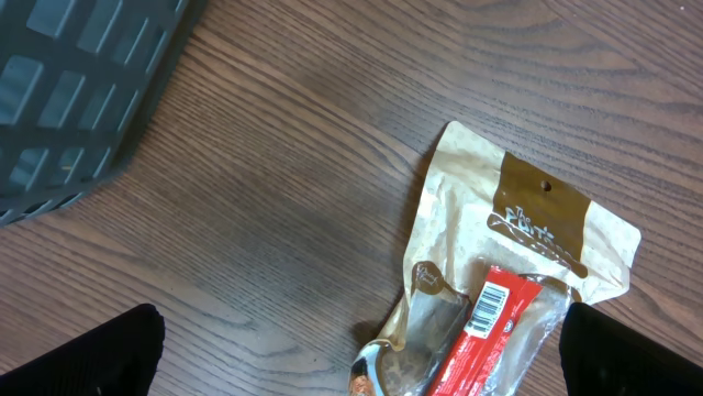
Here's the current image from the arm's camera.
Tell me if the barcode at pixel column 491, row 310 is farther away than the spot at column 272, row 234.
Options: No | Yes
No
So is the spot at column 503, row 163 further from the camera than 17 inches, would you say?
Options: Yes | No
No
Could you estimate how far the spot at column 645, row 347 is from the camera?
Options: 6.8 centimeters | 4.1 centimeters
6.8 centimeters
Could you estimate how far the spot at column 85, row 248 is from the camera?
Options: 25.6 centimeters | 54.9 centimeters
25.6 centimeters
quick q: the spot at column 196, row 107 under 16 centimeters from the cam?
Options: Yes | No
No
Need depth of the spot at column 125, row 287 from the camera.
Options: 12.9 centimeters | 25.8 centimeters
25.8 centimeters
